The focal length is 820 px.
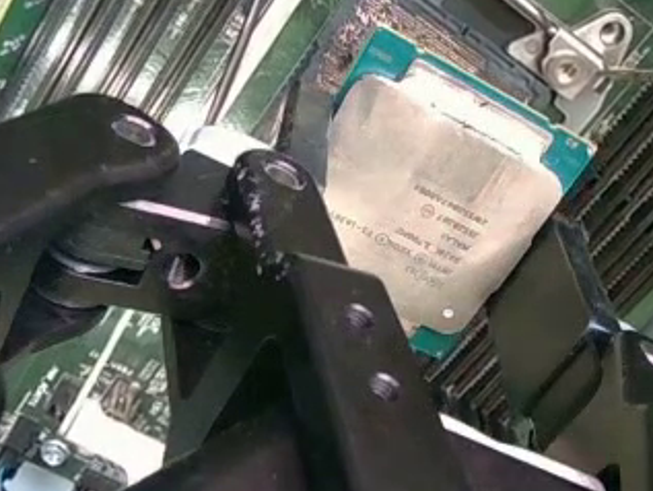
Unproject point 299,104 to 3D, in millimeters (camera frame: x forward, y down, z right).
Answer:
(143, -25, -5)

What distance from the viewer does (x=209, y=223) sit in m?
0.109

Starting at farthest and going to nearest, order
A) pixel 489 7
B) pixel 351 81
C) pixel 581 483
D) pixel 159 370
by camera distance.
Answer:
pixel 159 370
pixel 489 7
pixel 351 81
pixel 581 483

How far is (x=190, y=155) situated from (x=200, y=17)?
0.070 m

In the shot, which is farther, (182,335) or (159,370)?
(159,370)

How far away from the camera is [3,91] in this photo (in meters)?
0.185

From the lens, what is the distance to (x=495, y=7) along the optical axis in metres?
0.178

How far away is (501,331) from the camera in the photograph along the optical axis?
14.9 cm

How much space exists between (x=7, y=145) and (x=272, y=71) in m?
0.099

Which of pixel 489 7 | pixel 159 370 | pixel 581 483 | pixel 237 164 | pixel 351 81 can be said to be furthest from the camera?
pixel 159 370

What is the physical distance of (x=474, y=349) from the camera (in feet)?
0.721

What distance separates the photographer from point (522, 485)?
8.7 cm

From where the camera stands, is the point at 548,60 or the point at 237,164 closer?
the point at 237,164

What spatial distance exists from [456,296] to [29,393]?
0.136 metres

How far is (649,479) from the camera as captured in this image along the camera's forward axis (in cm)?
8.9

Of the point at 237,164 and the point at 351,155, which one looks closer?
the point at 237,164

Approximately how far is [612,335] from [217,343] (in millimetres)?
61

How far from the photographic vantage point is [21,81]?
186 millimetres

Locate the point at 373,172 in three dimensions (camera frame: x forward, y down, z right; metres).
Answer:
(0.143, -0.013, 0.008)

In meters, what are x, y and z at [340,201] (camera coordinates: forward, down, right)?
(0.145, -0.008, 0.003)

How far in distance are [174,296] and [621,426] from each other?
6.1cm

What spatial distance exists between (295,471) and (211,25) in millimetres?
129

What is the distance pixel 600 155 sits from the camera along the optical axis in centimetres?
19.4
